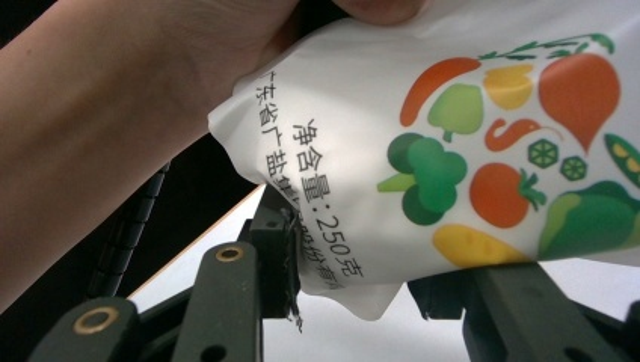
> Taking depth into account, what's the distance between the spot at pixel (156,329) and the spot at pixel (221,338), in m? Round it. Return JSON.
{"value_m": 0.02}
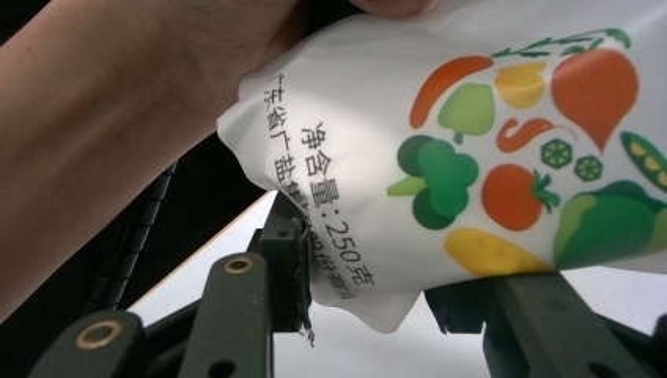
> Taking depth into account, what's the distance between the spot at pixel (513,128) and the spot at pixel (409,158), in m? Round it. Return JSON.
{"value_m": 0.02}
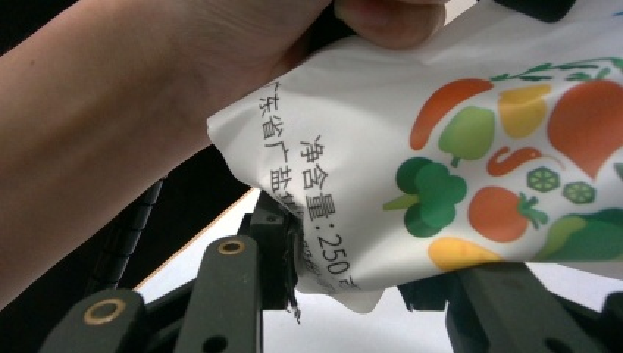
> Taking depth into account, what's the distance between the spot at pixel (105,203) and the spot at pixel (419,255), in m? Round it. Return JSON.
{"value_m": 0.12}
